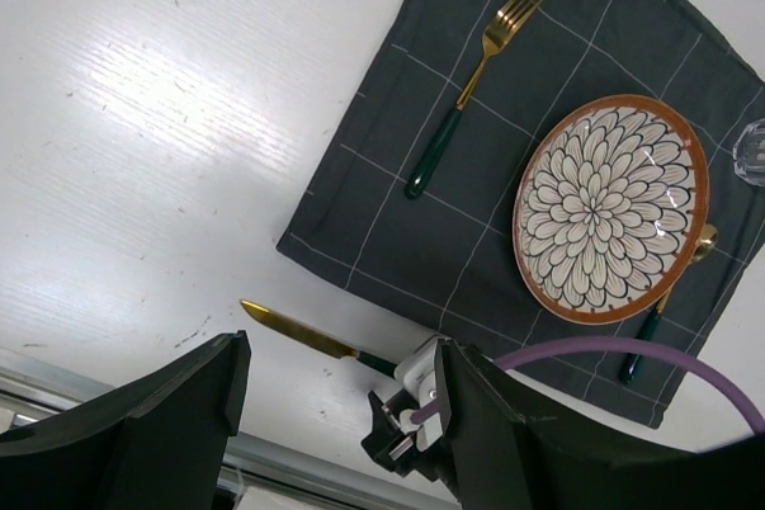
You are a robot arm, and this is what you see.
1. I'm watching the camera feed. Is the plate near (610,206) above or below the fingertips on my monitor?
Above
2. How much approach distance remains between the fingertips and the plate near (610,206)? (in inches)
11 in
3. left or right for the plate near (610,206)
Right
